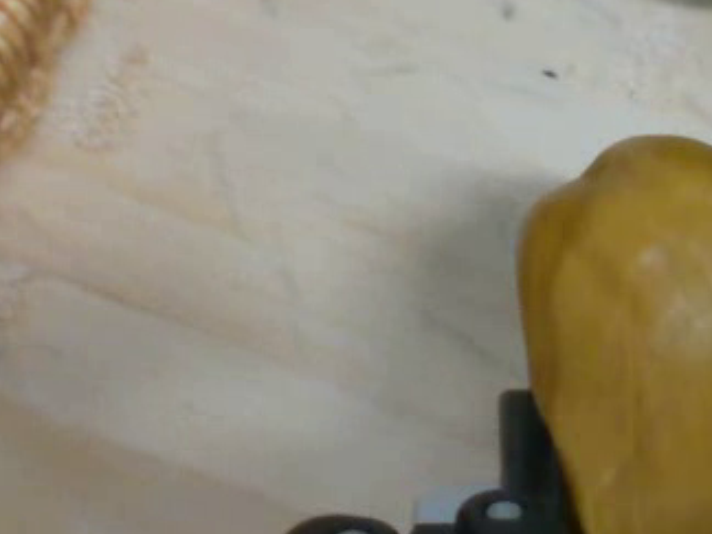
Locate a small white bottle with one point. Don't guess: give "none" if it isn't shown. none
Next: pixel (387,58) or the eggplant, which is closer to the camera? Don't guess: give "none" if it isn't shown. none
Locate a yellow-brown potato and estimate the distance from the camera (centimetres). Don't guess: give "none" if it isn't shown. (695,390), 16.6 cm
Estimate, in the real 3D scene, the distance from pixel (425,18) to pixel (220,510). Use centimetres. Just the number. 10.4
